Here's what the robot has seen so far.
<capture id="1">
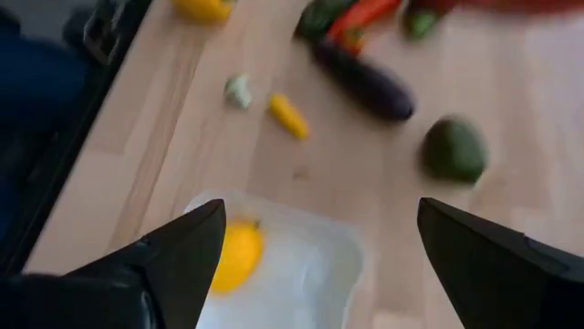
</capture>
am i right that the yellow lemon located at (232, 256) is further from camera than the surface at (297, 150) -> No.
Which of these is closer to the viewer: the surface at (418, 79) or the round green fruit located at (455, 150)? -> Closer: the round green fruit located at (455, 150)
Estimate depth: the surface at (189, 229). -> Roughly 7.9 centimeters.
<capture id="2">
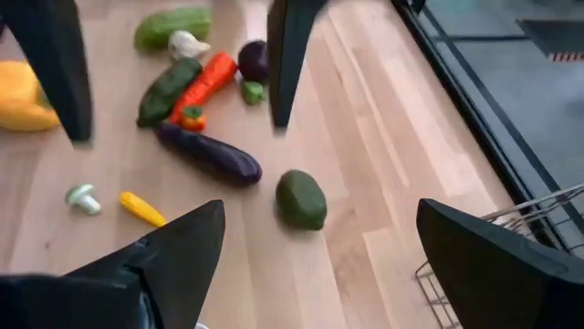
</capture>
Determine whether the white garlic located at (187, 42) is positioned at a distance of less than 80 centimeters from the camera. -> Yes.
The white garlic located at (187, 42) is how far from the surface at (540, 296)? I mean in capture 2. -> 48.8 centimeters
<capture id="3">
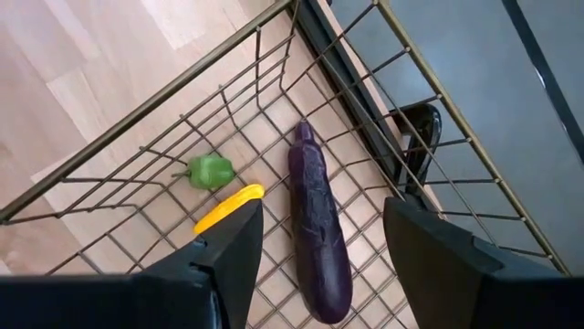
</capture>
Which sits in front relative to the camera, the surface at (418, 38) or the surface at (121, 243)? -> The surface at (121, 243) is in front.
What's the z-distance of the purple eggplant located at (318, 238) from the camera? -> Approximately 22.6 centimeters.
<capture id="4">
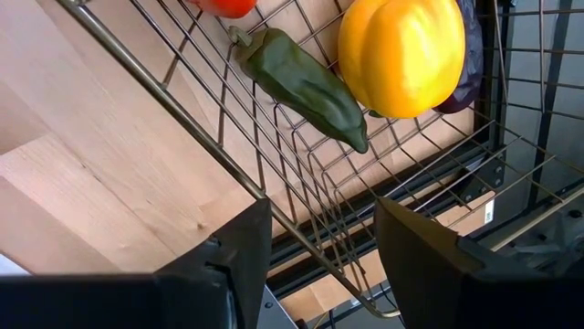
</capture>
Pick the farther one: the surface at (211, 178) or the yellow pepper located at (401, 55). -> That would be the surface at (211, 178).
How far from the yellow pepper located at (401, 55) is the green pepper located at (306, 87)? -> The distance is about 6.2 centimeters.
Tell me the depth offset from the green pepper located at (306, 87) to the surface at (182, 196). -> Just about 5.2 centimeters.
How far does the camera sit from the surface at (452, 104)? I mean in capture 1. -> Around 36.1 centimeters.
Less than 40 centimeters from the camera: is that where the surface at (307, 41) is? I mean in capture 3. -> Yes.
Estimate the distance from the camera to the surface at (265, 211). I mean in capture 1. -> 30.3 centimeters or so.
